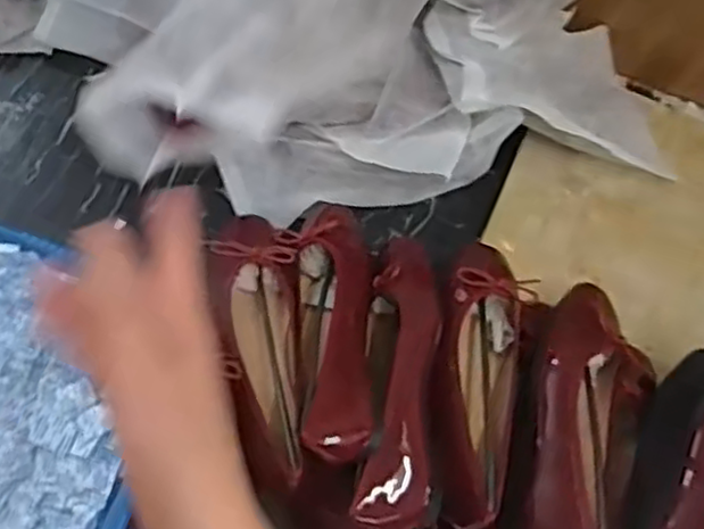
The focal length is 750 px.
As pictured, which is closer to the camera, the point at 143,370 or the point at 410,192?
the point at 143,370

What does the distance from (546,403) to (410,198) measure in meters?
0.25

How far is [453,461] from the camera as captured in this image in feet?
2.02

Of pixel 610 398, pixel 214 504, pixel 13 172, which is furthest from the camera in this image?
pixel 13 172

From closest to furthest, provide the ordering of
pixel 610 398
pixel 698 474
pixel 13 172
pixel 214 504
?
1. pixel 214 504
2. pixel 698 474
3. pixel 610 398
4. pixel 13 172

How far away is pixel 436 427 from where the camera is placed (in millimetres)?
640

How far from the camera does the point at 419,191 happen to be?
2.605ft

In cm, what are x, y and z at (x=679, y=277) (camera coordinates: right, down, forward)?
(31.2, 0.8, 78.8)

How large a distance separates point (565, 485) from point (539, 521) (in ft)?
0.11

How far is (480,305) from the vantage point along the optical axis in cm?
69.1

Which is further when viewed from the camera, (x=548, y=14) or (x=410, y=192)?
(x=410, y=192)

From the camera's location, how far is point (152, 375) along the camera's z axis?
1.003ft

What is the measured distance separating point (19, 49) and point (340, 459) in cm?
56.7

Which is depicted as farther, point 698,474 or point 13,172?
point 13,172

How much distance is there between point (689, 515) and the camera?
0.60 meters

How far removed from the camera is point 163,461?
11.88 inches

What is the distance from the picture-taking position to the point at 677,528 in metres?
0.60

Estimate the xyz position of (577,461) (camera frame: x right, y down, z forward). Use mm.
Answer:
(172, 151, 645)

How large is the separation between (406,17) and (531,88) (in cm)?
25.5

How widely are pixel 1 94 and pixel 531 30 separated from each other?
56.2cm

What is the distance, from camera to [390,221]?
785 mm

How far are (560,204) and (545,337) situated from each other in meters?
0.18

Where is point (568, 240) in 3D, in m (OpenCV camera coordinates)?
(0.212, -0.027, 0.793)
